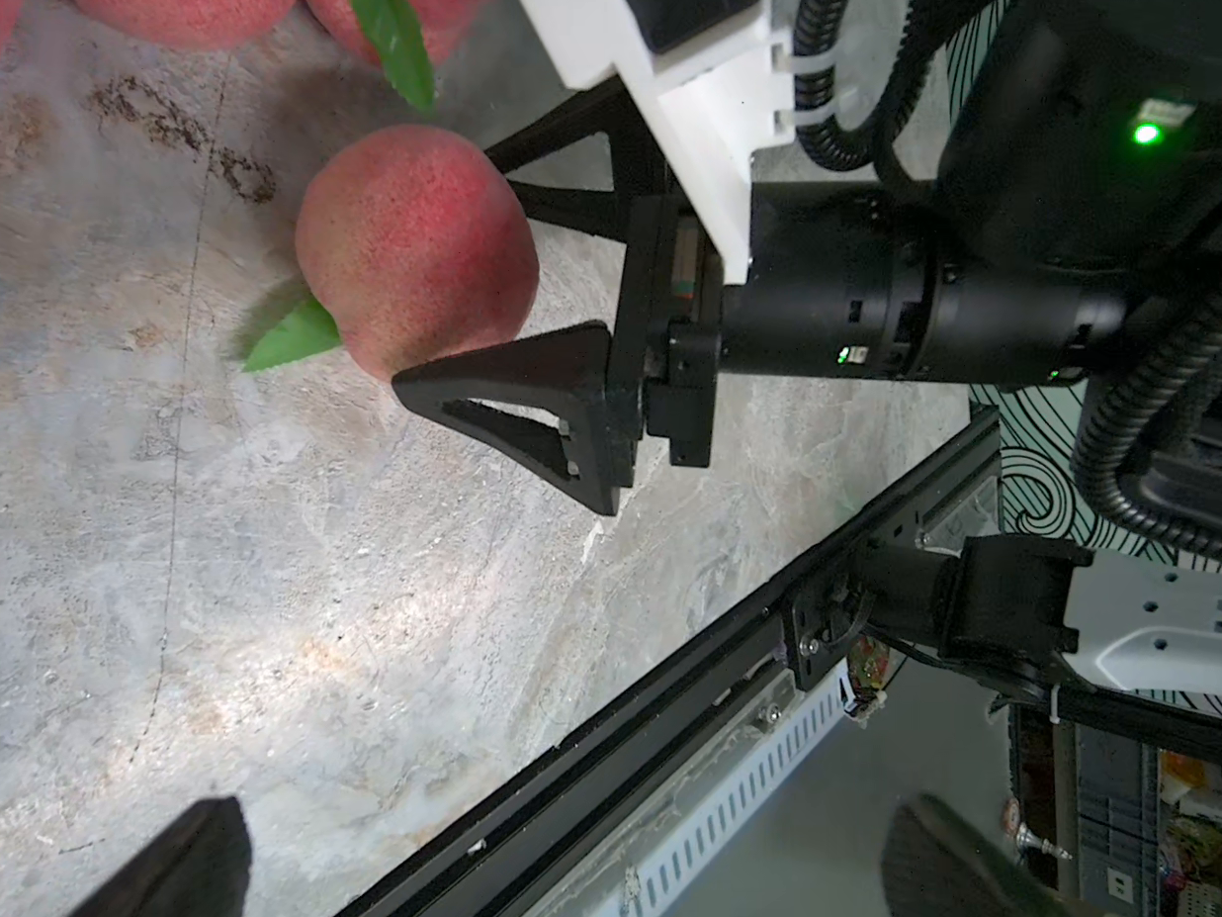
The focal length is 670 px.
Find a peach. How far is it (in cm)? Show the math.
Position in the image: (417, 257)
Edges: (306, 280), (521, 209)
Size in pixels = √((521 - 306)² + (280 - 209)²) = 226 px
True size ≈ 7.5 cm
Depth = focal length × true size / size in pixels = 670 × 7.5 / 226 = 22.2 cm
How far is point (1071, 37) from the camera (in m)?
0.13
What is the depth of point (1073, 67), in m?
0.13
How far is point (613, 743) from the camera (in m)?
0.36
